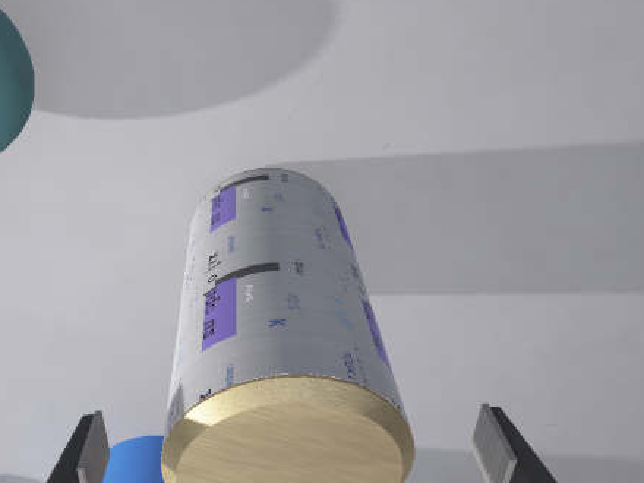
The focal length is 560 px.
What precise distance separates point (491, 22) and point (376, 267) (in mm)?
106

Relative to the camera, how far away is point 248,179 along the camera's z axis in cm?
21.4

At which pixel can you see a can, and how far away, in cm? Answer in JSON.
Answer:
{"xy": [280, 369], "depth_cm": 12.7}

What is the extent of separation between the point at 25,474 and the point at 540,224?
30.8 cm

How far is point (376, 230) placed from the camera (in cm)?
24.8

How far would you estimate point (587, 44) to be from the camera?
218 mm

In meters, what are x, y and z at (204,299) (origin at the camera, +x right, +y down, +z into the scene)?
(-0.035, 0.017, 0.162)

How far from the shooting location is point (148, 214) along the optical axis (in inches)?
9.03

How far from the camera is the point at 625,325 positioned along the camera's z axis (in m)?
0.297

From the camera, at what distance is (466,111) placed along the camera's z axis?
22.5cm

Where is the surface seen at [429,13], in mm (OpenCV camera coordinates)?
(36, -78, 205)

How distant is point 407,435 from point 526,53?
0.487 feet

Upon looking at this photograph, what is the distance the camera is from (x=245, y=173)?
8.63 inches

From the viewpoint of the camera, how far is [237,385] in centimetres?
12.5
